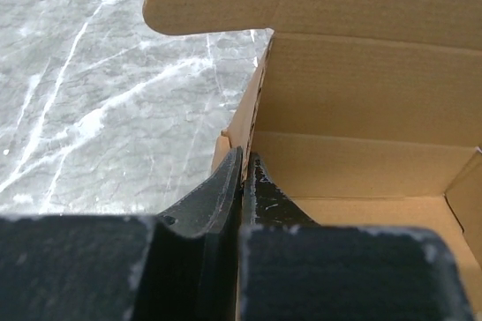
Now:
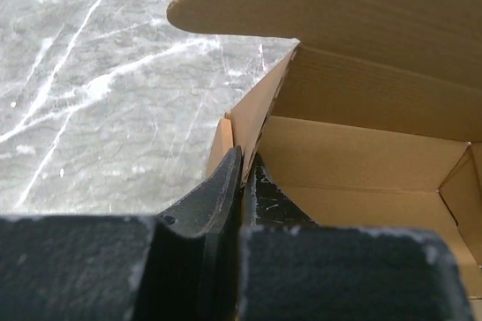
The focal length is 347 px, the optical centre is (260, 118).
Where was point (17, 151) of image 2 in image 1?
[14, 201]
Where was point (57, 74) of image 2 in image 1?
[48, 114]
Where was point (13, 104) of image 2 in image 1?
[6, 151]
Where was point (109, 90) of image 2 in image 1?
[101, 126]
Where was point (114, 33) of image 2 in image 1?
[102, 62]
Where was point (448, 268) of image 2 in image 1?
on the gripper
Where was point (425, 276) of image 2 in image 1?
on the gripper
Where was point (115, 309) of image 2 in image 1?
on the gripper
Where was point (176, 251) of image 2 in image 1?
on the gripper
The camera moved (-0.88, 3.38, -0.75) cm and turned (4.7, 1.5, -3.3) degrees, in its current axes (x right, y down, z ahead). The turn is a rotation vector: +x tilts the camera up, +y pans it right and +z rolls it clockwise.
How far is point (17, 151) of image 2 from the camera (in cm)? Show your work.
Match in image 1: (14, 201)
Lens distortion: small
Without the rotation = (14, 201) rotated by (-4.7, -1.5, 3.3) degrees = (-11, 218)
Shift in y = 218 - 151 = 67 px
Pixels from centre = 218 - 118 = 100 px
Depth = (focal length * move down - pixels from centre * move ahead) / shift = (347 * 3.38 - 100 * (-0.75)) / 67 = (1172.86 - (-75)) / 67 = 1247.86 / 67 = 18.6 cm
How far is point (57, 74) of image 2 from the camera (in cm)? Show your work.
Match in image 1: (48, 114)
Lens distortion: small
Without the rotation = (48, 114) rotated by (-4.7, -1.5, 3.3) degrees = (35, 130)
Shift in y = 130 - 74 = 56 px
Pixels from centre = 130 - 118 = 12 px
Depth = (focal length * move down - pixels from centre * move ahead) / shift = (347 * 3.38 - 12 * (-0.75)) / 56 = (1172.86 - (-9)) / 56 = 1181.86 / 56 = 21.1 cm
